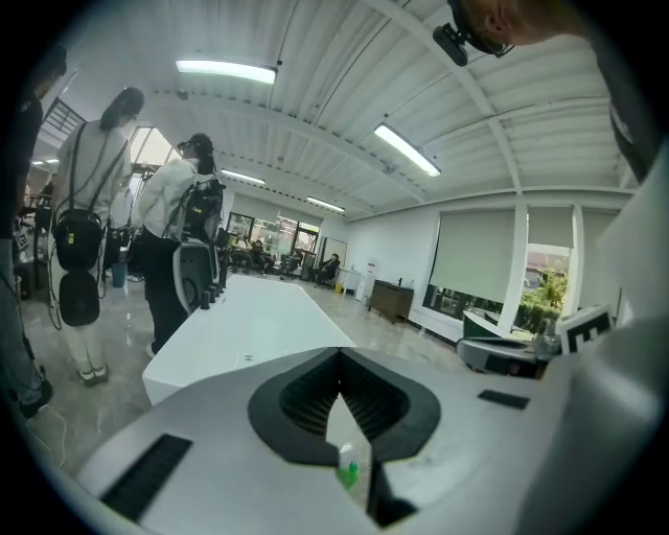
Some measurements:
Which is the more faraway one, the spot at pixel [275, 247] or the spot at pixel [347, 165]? the spot at pixel [275, 247]
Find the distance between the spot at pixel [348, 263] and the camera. 5.37 m
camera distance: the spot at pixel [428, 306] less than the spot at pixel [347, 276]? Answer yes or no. yes
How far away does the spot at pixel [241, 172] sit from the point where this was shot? 3.35 m
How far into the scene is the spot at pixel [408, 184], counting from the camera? 2.82 m
